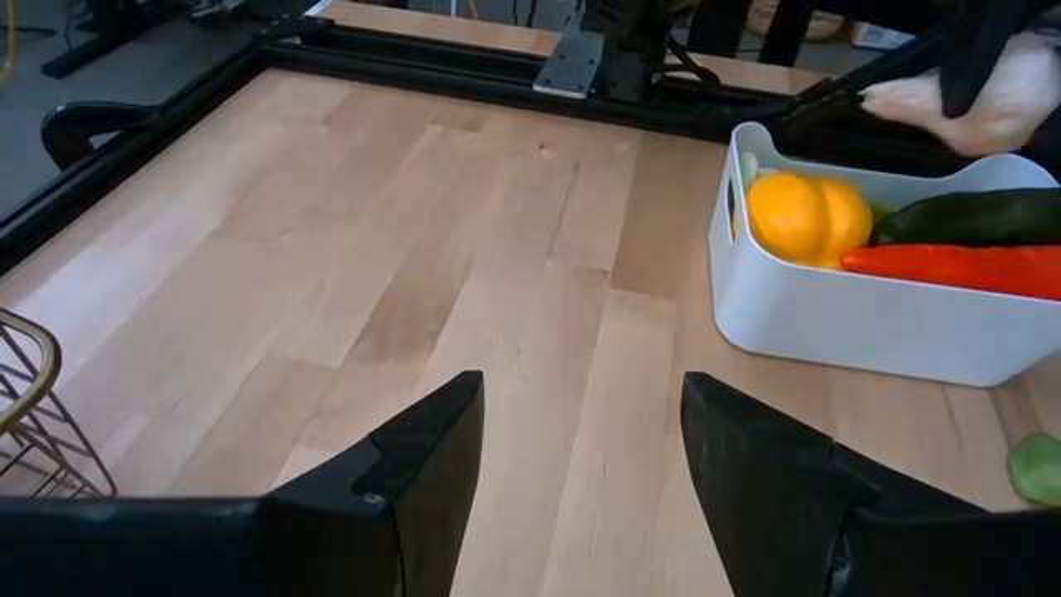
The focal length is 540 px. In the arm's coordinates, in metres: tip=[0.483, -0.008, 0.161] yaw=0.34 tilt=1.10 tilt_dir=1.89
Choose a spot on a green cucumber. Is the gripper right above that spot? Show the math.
Green cucumber: pixel (972, 216)
Going straight down, the gripper lands: below the picture
Error right in the picture ≈ 0.228 m
Error up in the picture ≈ 0.169 m
Picture right, in the arm's axes = (cos(yaw), sin(yaw)) = (cos(0.34), sin(0.34)) = (0.943, 0.333)
Picture up, in the arm's axes = (-sin(yaw), cos(yaw)) = (-0.333, 0.943)
Move = error right × picture right + error up × picture up = 0.228 × (0.943, 0.333) + 0.169 × (-0.333, 0.943) = (0.159, 0.235) m
New position = tip + move = (0.483, -0.008) + (0.159, 0.235) = (0.642, 0.227) m
Distance to move = √(0.159² + 0.235²) = 0.284 m
Lined up (within 0.02 m)? 0.284 ≥ 0.02, so no
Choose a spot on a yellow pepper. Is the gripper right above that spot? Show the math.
Yellow pepper: pixel (806, 216)
Going straight down, the gripper lands: below the picture
Error right in the picture ≈ 0.135 m
Error up in the picture ≈ 0.163 m
Picture right, in the arm's axes = (cos(yaw), sin(yaw)) = (cos(0.34), sin(0.34)) = (0.943, 0.333)
Picture up, in the arm's axes = (-sin(yaw), cos(yaw)) = (-0.333, 0.943)
Move = error right × picture right + error up × picture up = 0.135 × (0.943, 0.333) + 0.163 × (-0.333, 0.943) = (0.073, 0.199) m
New position = tip + move = (0.483, -0.008) + (0.073, 0.199) = (0.556, 0.191) m
Distance to move = √(0.073² + 0.199²) = 0.212 m
Lined up (within 0.02 m)? 0.212 ≥ 0.02, so no
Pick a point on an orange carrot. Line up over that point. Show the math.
Orange carrot: pixel (952, 264)
Going straight down, the gripper lands: below the picture
Error right in the picture ≈ 0.204 m
Error up in the picture ≈ 0.137 m
Picture right, in the arm's axes = (cos(yaw), sin(yaw)) = (cos(0.34), sin(0.34)) = (0.943, 0.333)
Picture up, in the arm's axes = (-sin(yaw), cos(yaw)) = (-0.333, 0.943)
Move = error right × picture right + error up × picture up = 0.204 × (0.943, 0.333) + 0.137 × (-0.333, 0.943) = (0.147, 0.197) m
New position = tip + move = (0.483, -0.008) + (0.147, 0.197) = (0.630, 0.189) m
Distance to move = √(0.147² + 0.197²) = 0.246 m
Lined up to begin with (within 0.02 m)? 0.246 ≥ 0.02, so no
